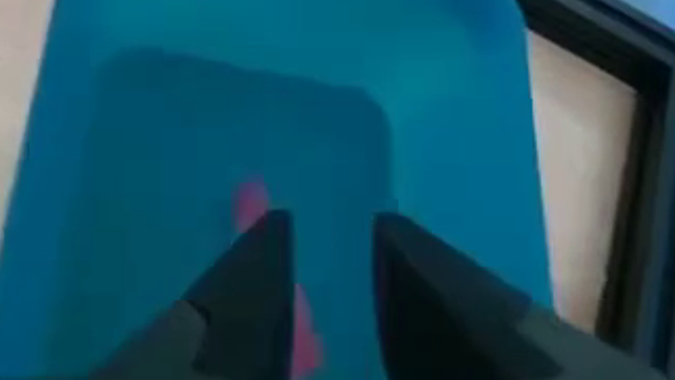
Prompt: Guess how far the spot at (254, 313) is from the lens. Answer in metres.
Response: about 0.074 m

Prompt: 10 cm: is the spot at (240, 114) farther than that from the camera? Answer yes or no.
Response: yes

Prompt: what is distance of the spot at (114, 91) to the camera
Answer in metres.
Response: about 0.209 m

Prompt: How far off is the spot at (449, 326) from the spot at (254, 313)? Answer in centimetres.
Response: about 2.1 cm

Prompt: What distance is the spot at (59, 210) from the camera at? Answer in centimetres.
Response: about 19.0 cm

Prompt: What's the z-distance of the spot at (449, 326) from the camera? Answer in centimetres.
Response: about 7.7 cm

